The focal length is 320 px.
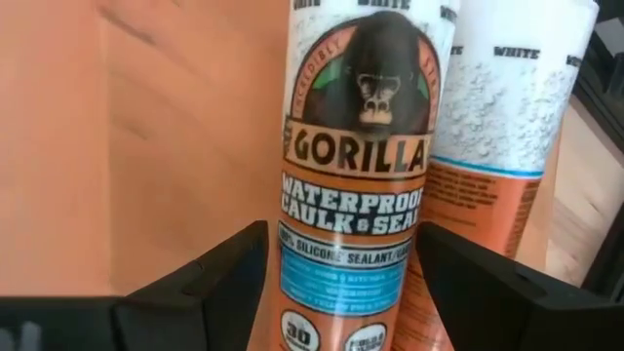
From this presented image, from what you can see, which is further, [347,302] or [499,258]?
[347,302]

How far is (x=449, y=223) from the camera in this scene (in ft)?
0.37

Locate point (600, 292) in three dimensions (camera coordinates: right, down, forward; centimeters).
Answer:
(23.0, 9.2, 25.2)

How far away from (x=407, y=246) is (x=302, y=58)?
6.6 centimetres

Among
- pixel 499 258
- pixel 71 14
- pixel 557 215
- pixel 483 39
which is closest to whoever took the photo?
pixel 499 258

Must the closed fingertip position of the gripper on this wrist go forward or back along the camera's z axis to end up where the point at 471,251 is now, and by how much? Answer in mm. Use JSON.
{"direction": "back", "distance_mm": 29}

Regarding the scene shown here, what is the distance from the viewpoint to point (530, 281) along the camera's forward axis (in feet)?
0.21

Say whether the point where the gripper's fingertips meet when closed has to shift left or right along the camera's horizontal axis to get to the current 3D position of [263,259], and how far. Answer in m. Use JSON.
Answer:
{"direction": "left", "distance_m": 0.026}

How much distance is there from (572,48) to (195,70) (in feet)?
0.47

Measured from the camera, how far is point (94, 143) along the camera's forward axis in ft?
0.44

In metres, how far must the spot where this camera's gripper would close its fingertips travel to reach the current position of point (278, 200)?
0.07

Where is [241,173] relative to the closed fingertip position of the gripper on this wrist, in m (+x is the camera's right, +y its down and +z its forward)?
(-0.047, -0.021, 0.049)

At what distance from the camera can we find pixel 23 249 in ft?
0.43

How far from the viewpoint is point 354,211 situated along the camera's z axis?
9.0 centimetres

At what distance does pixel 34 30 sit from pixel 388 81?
14.2cm

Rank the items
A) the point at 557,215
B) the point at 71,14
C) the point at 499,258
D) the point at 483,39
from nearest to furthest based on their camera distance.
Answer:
the point at 499,258, the point at 483,39, the point at 71,14, the point at 557,215

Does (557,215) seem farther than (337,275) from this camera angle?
Yes

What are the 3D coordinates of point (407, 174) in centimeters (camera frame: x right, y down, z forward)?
(2.7, -0.1, 9.0)

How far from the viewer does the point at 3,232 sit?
0.418 feet

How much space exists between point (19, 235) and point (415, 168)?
0.16 metres

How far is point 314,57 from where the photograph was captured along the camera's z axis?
0.08 metres

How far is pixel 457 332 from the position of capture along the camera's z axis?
0.08 metres

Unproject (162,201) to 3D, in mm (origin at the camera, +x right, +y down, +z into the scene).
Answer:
(-70, 11, 147)

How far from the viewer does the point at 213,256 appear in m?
0.08

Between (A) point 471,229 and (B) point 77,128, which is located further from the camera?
(B) point 77,128

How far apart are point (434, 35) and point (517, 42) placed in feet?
0.11

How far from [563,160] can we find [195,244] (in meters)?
0.26
